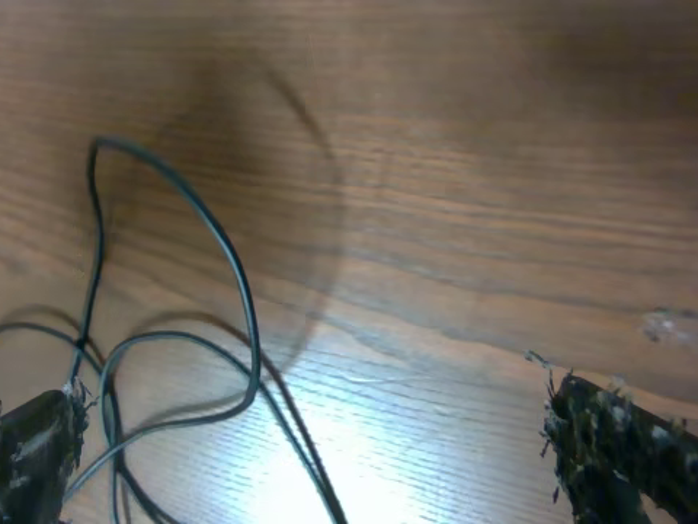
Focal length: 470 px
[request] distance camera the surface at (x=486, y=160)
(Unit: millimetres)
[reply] approximately 239 millimetres
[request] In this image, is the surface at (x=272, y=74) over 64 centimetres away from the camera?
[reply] no
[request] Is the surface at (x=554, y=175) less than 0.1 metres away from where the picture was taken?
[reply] no
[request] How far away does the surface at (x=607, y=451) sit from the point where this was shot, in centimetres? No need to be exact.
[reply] approximately 8 centimetres
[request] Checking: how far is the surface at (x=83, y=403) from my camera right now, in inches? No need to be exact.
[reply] approximately 12 inches
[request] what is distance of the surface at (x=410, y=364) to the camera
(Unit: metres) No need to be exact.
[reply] approximately 0.25 metres
